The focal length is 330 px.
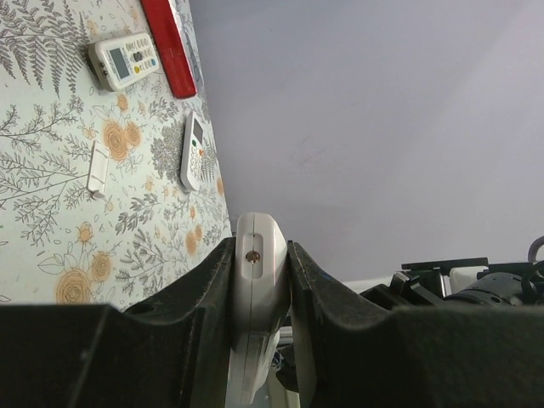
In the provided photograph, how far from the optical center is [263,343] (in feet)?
0.40

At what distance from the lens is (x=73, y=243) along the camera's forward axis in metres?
0.29

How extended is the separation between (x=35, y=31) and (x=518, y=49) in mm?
794

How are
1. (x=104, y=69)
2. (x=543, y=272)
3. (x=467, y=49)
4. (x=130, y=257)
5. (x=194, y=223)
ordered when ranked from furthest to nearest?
1. (x=467, y=49)
2. (x=194, y=223)
3. (x=130, y=257)
4. (x=104, y=69)
5. (x=543, y=272)

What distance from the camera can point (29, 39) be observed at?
0.892 feet

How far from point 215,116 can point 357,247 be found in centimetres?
45.2

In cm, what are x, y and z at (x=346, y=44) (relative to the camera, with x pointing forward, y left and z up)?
(69.4, -17.0, 34.1)

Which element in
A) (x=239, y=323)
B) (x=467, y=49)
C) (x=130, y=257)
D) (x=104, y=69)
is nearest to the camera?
(x=239, y=323)

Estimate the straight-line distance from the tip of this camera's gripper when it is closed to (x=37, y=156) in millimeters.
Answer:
225

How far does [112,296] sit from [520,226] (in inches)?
31.96

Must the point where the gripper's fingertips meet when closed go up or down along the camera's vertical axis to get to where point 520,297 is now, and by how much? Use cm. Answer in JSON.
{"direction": "down", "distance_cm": 4.9}

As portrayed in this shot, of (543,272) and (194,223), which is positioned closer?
(543,272)

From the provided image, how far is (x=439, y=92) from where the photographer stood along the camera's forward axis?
2.248 feet

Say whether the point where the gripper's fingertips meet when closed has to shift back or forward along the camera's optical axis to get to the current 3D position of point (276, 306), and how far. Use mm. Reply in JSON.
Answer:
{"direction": "back", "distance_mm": 38}

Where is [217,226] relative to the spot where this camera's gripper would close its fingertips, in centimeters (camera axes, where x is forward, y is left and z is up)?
(53.3, 9.7, -2.2)

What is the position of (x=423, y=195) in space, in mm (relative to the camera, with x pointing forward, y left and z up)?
(738, -352, 25)

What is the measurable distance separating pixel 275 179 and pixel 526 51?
0.56 meters

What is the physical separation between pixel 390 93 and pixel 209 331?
73.6cm

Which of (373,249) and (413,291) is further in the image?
(373,249)

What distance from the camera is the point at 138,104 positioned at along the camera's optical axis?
0.43 meters

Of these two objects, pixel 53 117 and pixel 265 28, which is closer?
pixel 53 117

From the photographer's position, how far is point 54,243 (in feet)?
0.89

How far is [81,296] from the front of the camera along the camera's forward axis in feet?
0.96

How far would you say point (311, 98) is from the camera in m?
0.73

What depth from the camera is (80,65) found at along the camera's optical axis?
1.082 ft

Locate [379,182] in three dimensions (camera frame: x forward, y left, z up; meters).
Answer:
(0.748, -0.257, 0.056)

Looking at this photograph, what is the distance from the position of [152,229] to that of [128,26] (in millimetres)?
266
